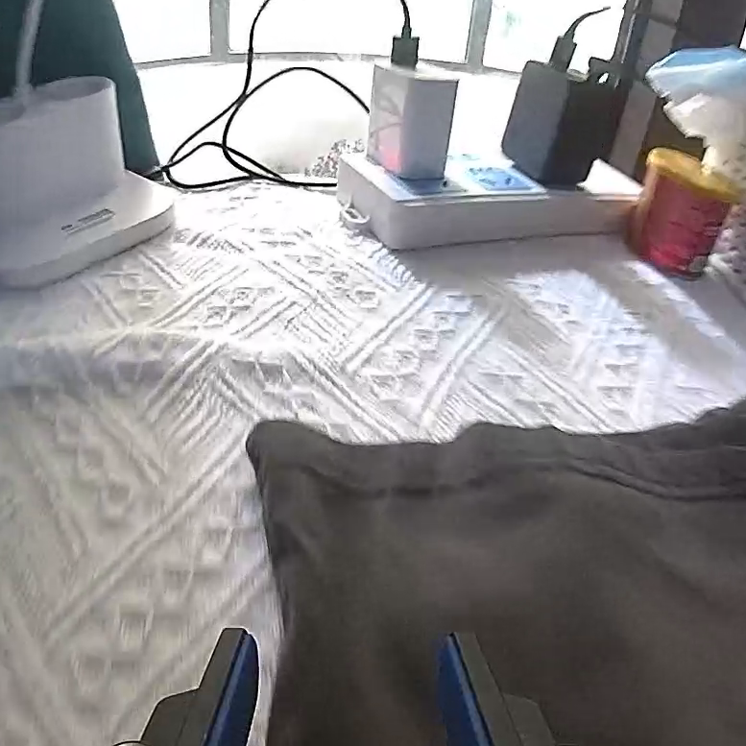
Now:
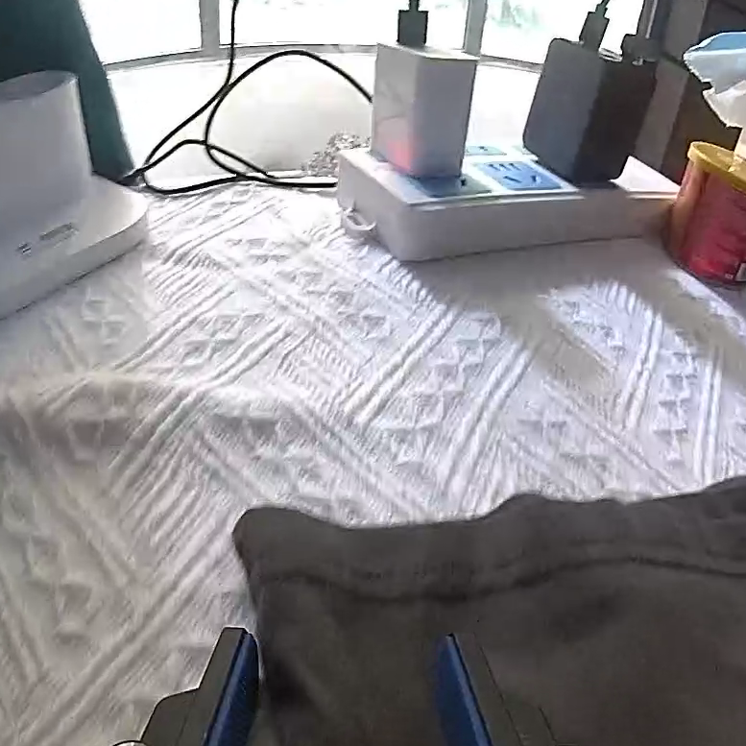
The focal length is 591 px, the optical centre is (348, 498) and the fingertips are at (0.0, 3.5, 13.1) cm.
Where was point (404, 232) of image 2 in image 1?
[393, 225]
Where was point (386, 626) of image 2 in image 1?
[364, 511]
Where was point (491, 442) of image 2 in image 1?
[456, 388]
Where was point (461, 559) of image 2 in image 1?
[425, 467]
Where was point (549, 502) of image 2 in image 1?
[500, 427]
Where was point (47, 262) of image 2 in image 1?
[87, 240]
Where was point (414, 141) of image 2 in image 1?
[404, 148]
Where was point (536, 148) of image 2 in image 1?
[512, 154]
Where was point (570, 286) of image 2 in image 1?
[536, 273]
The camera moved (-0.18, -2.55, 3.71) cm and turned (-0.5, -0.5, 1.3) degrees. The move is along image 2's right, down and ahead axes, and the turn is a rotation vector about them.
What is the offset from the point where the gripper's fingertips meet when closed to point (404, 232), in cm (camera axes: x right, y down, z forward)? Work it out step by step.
Match in image 1: (393, 225)
Lens distortion: too large to triangulate
Estimated depth ≈ 21.4 cm
Right of the camera ≈ 2.2 cm
Down from the camera ≈ -10.4 cm
From the fingertips = (right, down, depth) − fingertips = (2.2, -10.4, 21.4) − (0.0, 3.5, 13.1) = (2.2, -13.9, 8.3) cm
If I closed now, would that point be between the fingertips? no
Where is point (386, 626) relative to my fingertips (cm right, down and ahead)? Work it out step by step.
Match in image 1: (364, 511)
Lens distortion: small
With the camera's turn undone = (364, 511) rotated by (0.5, 0.5, -1.3) degrees = (369, 505)
Shift in y = 505 − 626 = -121 px
Pixels from centre = 505 − 498 = 7 px
Depth = (focal length × move down − pixels from centre × move ahead) / shift = (591 × (-2.55) − 7 × 3.71) / (-121) = (-1507.05 − 25.97) / (-121) = -1533.02 / (-121) = 12.7 cm
Right of the camera = (x − centre x) × depth / focal length = (386 − 348) × 12.7 / 591 = 0.8 cm
Down from the camera = (y − centre y) × depth / focal length = (626 − 498) × 12.7 / 591 = 2.8 cm
From the fingertips = (right, down, depth) − fingertips = (0.8, 2.8, 12.7) − (0.0, 3.5, 13.1) = (0.8, -0.7, -0.4) cm
If I closed now, would that point be between the fingertips? yes
